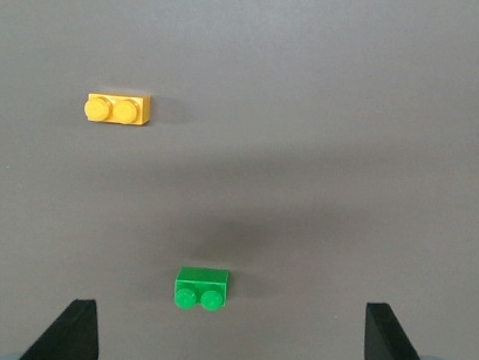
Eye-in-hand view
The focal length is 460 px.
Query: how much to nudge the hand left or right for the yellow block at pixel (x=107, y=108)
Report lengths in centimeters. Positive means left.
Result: 16.4
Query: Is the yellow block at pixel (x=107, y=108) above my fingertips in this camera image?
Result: yes
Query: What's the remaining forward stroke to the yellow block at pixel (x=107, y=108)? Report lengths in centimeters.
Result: 35.0
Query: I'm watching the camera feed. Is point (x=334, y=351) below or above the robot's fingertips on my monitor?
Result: below
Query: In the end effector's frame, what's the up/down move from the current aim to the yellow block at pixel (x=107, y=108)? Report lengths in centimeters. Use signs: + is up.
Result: 6.7
